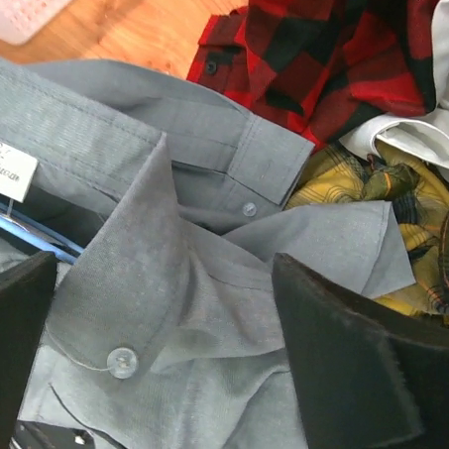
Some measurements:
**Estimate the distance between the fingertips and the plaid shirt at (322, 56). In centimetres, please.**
23.1 centimetres.

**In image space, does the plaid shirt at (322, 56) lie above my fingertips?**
Yes.

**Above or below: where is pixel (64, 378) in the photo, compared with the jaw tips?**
Below.

